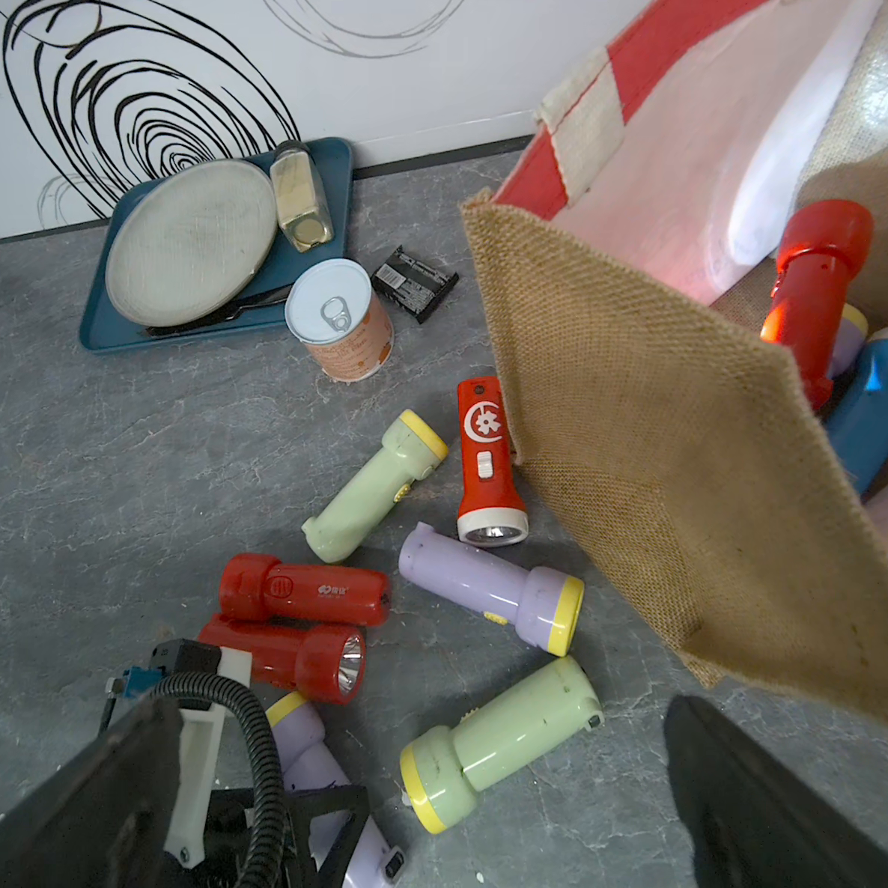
To line up on the red flashlight located at x=818, y=286, the camera view shows the gripper should go up.
Compared with the fingertips, the red flashlight located at x=818, y=286 sits off to the side by 228mm right.
The tote bag located at x=692, y=456 is at a depth of 205mm.
To aim the arm at the small black packet located at x=414, y=282, jog it 13mm left and 2mm up.
